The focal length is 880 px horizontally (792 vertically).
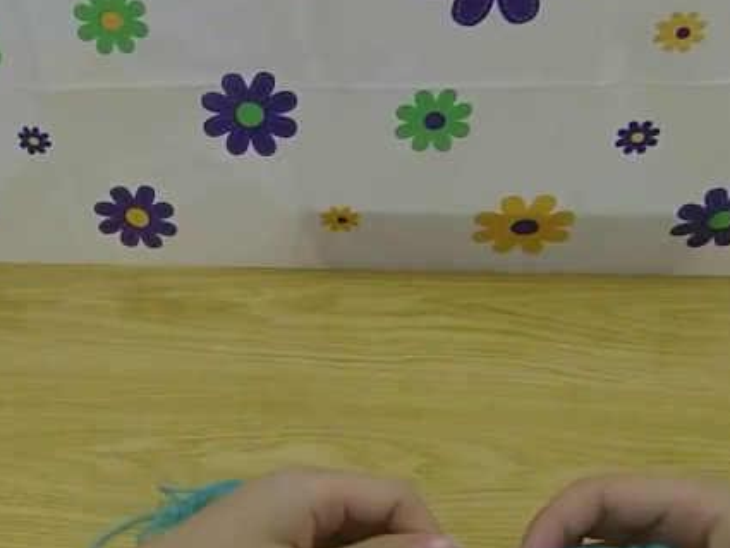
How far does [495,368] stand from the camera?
630 millimetres

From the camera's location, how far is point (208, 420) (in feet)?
1.881

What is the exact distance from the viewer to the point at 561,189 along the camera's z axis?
2.189 feet

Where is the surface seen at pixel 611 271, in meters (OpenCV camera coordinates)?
(0.186, 0.000, 0.724)

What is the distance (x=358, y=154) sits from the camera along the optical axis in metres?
0.655

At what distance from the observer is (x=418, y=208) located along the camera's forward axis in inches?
26.84

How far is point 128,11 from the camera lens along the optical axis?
1.964 feet

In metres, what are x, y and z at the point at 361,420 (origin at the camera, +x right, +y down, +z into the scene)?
(-0.003, 0.108, 0.580)

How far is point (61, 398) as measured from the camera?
0.590 m

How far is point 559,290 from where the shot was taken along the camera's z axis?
0.718 metres

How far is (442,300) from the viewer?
2.297 ft

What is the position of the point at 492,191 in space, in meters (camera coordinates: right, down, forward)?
(0.089, -0.065, 0.670)
